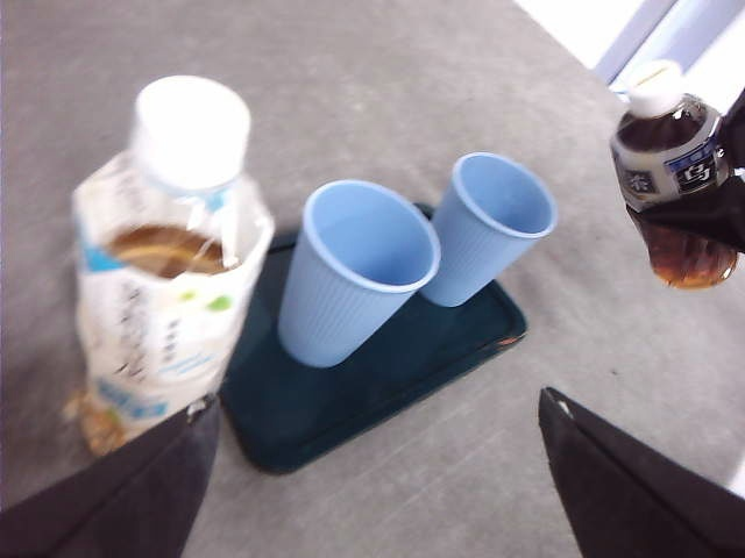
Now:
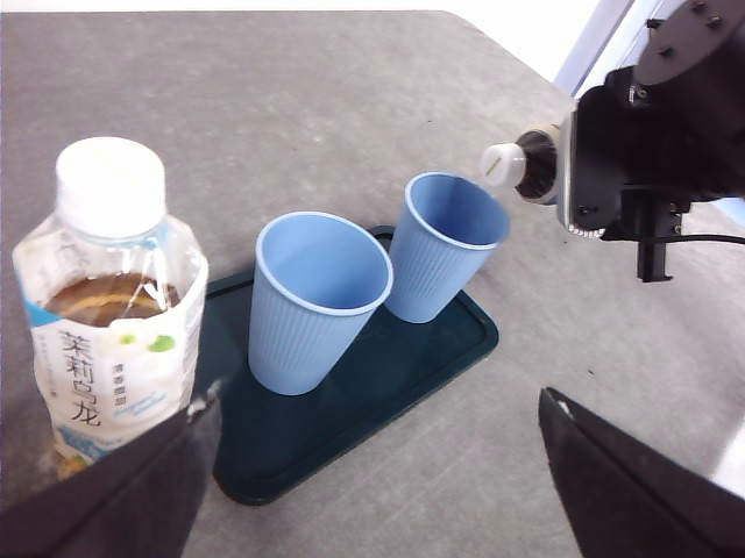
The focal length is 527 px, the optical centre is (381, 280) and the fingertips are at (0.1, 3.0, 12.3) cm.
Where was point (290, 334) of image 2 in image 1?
[329, 305]
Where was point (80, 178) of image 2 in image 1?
[162, 121]
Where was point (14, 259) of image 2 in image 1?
[77, 200]
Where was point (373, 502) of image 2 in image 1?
[392, 482]
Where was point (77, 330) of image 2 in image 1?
[138, 281]
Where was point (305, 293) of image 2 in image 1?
[352, 265]
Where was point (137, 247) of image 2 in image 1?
[209, 200]
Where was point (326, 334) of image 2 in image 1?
[366, 309]
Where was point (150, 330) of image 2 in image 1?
[212, 288]
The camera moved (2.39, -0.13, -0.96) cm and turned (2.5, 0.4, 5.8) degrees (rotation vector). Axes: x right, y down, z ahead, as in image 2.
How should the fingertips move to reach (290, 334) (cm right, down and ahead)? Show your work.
Same point in image 1: (329, 305)
Lens distortion: small
Corrected for the turn = (329, 305) rotated by (-2.5, -0.4, -5.8) degrees = (329, 333)
Shift in x = 329 - 290 = 39 px
Pixels from centre = 329 - 381 = -52 px
Depth = (focal length * move right - pixels from centre * move ahead) / shift = (527 * 2.39 - (-52) * (-0.96)) / 39 = (1259.53 - 49.92) / 39 = 1209.61 / 39 = 31.0 cm
Right of the camera = (x - centre x) * depth / focal length = (290 - 381) * 31.0 / 527 = -5.4 cm
Down from the camera = (y - centre y) * depth / focal length = (334 - 280) * 31.0 / 527 = 3.2 cm
Offset = (right, down, depth) - fingertips = (-5.4, 3.2, 31.0) - (0.1, 3.0, 12.3) = (-5.5, 0.2, 18.7) cm
Between the fingers? no
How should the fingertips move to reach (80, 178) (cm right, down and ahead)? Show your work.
Same point in image 1: (162, 121)
Lens distortion: small
Corrected for the turn = (162, 121) rotated by (-2.5, -0.4, -5.8) degrees = (146, 168)
Shift in x = 146 - 80 = 66 px
Pixels from centre = 146 - 381 = -235 px
Depth = (focal length * move right - pixels from centre * move ahead) / shift = (527 * 2.39 - (-235) * (-0.96)) / 66 = (1259.53 - 225.6) / 66 = 1033.93 / 66 = 15.7 cm
Right of the camera = (x - centre x) * depth / focal length = (80 - 381) * 15.7 / 527 = -9.0 cm
Down from the camera = (y - centre y) * depth / focal length = (178 - 280) * 15.7 / 527 = -3.0 cm
Offset = (right, down, depth) - fingertips = (-9.0, -3.0, 15.7) - (0.1, 3.0, 12.3) = (-9.1, -6.0, 3.4) cm
Between the fingers? no
